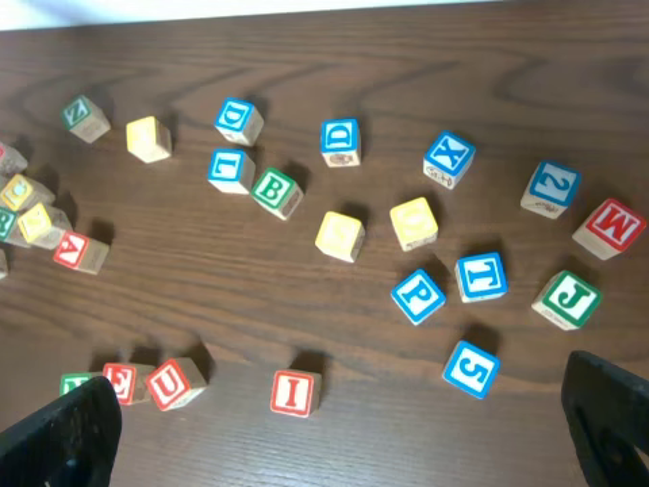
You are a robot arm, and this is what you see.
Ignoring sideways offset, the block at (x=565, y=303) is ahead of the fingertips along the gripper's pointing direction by 0.188 m.
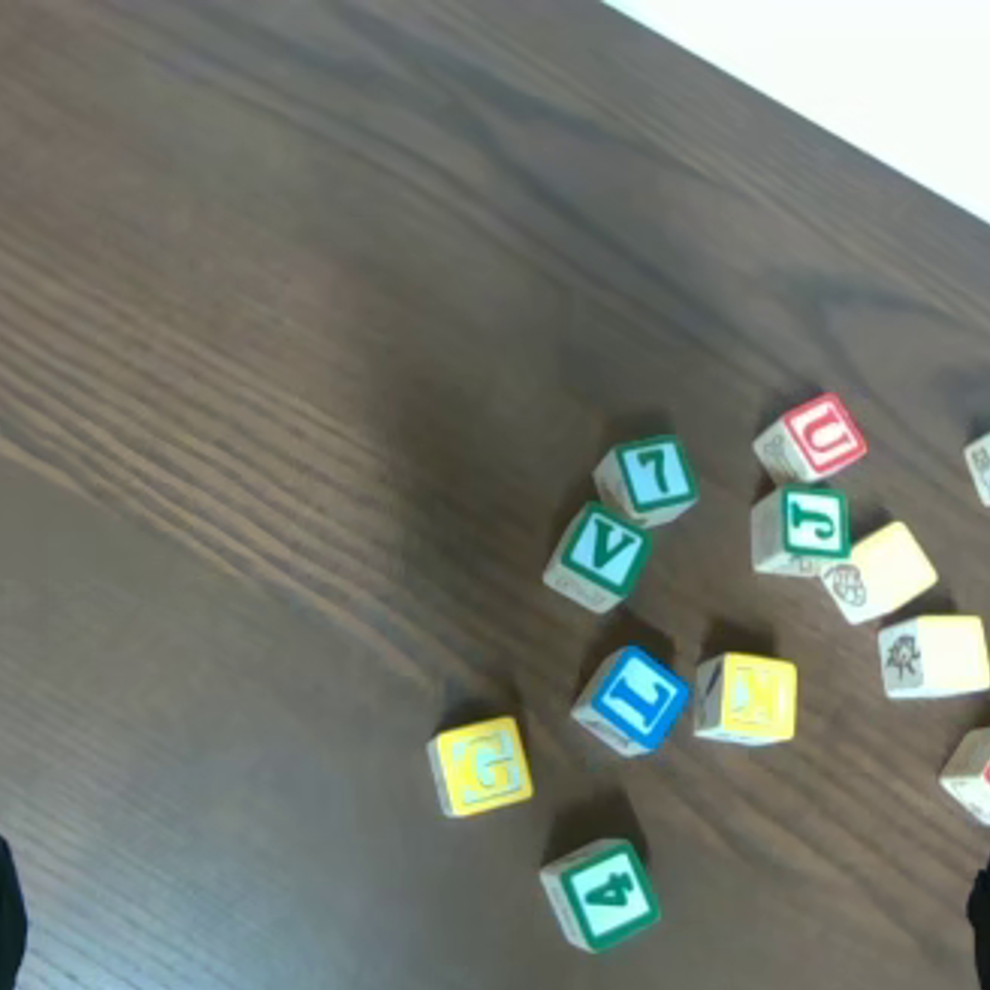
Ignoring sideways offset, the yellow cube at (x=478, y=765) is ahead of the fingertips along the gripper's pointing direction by 0.212 m.
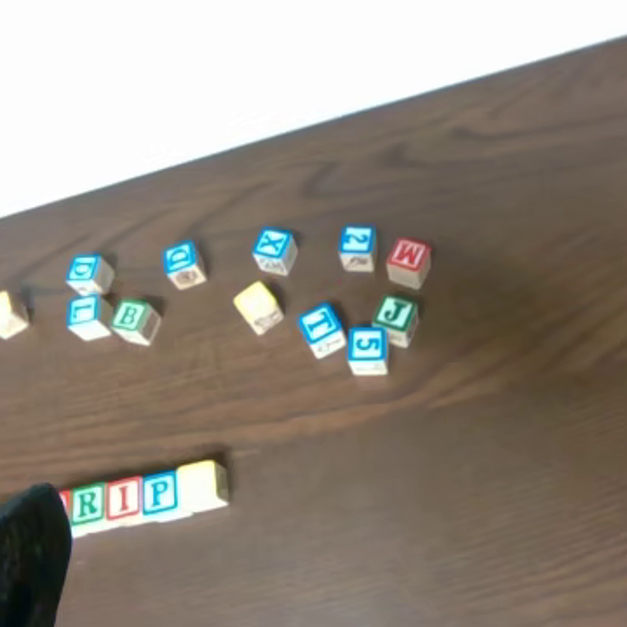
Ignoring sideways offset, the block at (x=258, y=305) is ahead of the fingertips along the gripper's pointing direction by 0.382 m.
